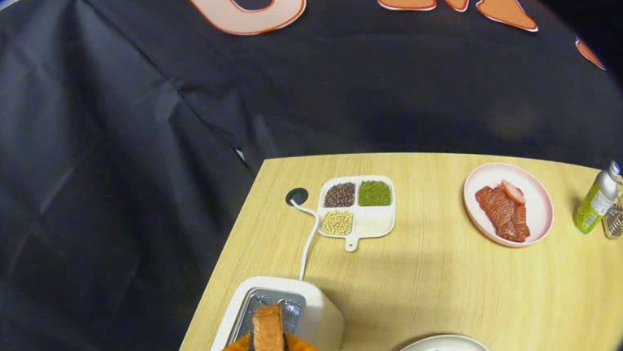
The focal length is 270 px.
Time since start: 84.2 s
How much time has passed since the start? 84.2 seconds
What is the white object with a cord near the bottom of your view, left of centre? A white toaster
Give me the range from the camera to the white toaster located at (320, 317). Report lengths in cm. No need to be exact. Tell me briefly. About 24 cm.
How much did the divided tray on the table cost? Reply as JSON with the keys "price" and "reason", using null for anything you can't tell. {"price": null, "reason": "The photo doesn't show what the tray cost."}
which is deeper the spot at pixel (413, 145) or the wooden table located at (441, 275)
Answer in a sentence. The spot at pixel (413, 145) is farther.
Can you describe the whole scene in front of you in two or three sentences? I'm looking down at a light wooden table with a white appliance holding a piece of toast-like bread, a divided white tray of beans, a plate of reddish meat-like food and a spray can or bottle on it. Another plate or bowl is partly visible at the bottom edge. Behind the table hangs a dark cloth with parts of large orange shapes outlined in white.
